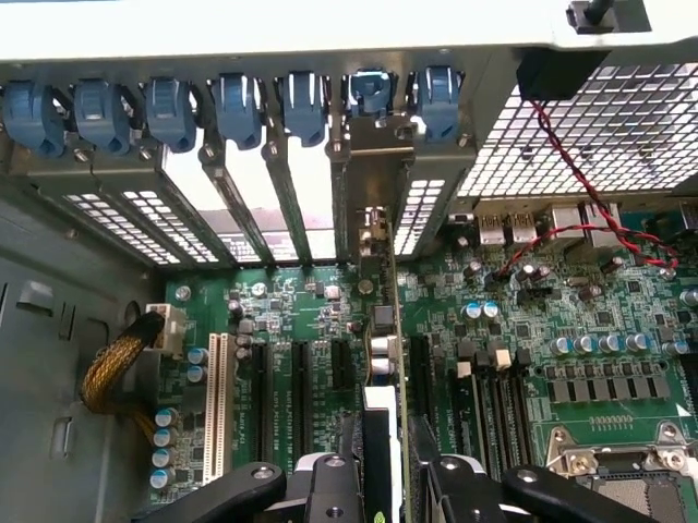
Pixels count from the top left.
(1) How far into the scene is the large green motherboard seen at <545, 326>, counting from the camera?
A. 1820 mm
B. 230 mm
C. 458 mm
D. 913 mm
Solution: B.
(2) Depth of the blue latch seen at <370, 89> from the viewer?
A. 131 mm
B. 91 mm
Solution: A.
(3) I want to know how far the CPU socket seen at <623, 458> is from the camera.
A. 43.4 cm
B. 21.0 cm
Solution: B.
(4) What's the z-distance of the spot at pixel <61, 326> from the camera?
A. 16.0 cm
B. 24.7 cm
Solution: A.
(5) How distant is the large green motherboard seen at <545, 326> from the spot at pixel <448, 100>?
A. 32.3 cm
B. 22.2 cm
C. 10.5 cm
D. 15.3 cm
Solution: D.
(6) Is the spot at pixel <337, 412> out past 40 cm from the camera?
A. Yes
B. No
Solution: B.
